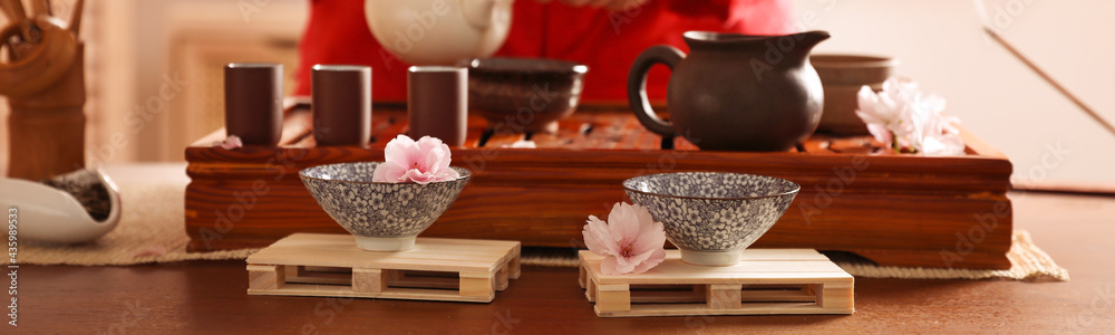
Input: Measure the dark clay bowl at (524, 92) to the brown ceramic pitcher at (735, 89), straight line.
A: 14 cm
B: 23 cm
Output: A: 14 cm
Input: Which is bigger in real life, the brown ceramic pitcher at (735, 89) or the white wooden pallet stand at (384, 269)?
A: the brown ceramic pitcher
B: the white wooden pallet stand
Output: B: the white wooden pallet stand
Input: Which is larger when measured along its greatest length, the woven placemat at (167, 245) or the dark clay bowl at (524, 92)?
A: the dark clay bowl
B: the woven placemat
Output: B: the woven placemat
Input: Whats the length of the wooden tea tray at (592, 184)
A: 12 cm
B: 69 cm
C: 38 cm
D: 21 cm
Output: C: 38 cm
